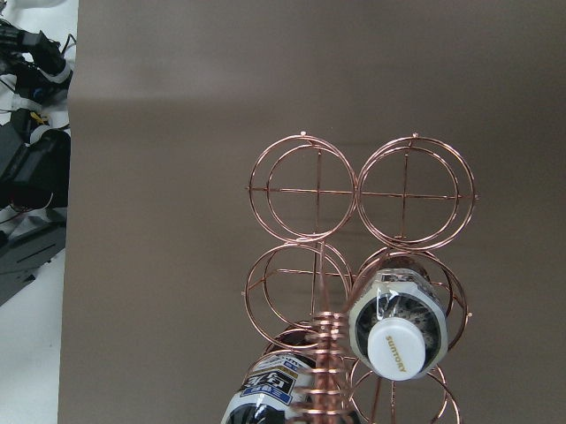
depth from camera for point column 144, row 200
about 21 inches
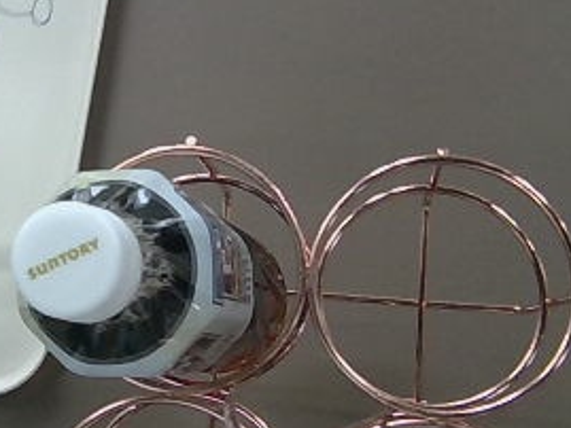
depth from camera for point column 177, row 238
about 10 inches
